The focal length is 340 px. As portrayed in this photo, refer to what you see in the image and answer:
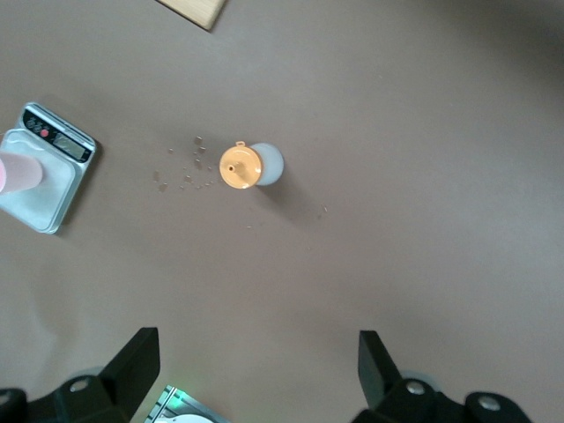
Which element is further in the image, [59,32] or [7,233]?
[7,233]

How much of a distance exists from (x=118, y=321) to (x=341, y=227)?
0.472m

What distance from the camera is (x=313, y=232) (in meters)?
0.590

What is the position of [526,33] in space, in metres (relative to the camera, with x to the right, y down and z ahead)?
(0.358, -0.266, 0.501)

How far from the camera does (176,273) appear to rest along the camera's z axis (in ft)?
2.084

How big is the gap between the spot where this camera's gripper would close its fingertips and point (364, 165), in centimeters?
44.4

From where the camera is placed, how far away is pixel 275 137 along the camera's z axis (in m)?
0.570

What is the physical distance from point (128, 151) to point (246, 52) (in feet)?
0.884

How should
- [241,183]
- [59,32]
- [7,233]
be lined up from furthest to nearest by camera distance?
[7,233]
[59,32]
[241,183]

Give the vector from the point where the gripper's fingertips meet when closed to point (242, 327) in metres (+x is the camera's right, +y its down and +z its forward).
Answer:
(-0.067, 0.154, 0.473)

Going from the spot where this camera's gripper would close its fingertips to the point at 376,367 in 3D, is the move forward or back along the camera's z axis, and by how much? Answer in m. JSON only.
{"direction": "back", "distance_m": 0.046}

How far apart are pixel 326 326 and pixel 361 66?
446 mm

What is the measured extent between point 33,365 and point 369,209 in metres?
0.757

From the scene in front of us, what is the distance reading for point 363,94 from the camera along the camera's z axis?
0.542 metres

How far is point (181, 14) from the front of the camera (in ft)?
1.792

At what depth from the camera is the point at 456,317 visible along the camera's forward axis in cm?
58.5

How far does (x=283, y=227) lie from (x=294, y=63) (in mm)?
271

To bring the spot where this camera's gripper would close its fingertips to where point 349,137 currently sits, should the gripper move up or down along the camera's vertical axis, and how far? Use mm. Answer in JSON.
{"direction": "up", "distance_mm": 183}

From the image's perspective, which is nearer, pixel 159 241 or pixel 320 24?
pixel 320 24

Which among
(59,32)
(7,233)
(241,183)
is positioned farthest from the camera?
(7,233)

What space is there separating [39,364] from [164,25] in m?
0.716

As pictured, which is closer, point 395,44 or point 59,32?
point 395,44

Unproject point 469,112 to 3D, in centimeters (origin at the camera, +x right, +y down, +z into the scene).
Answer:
(28.8, -15.7, 52.8)

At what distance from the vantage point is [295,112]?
0.560 metres

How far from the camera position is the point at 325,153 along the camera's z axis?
0.565 metres

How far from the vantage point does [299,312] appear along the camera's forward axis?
618mm

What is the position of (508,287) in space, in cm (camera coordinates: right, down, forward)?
(37.4, 12.5, 56.6)
